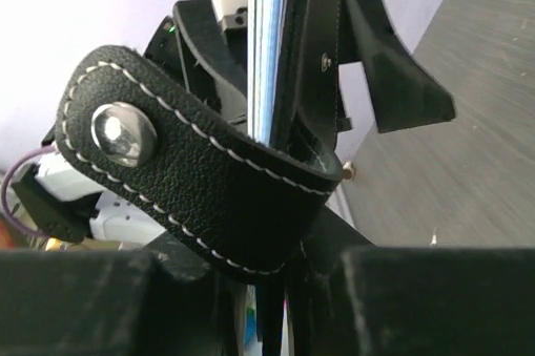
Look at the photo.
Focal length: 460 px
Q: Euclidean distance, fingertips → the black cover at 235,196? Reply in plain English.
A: Roughly 8.3cm.
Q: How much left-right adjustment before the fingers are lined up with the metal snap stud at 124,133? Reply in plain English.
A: Should be 1.9cm to the left.
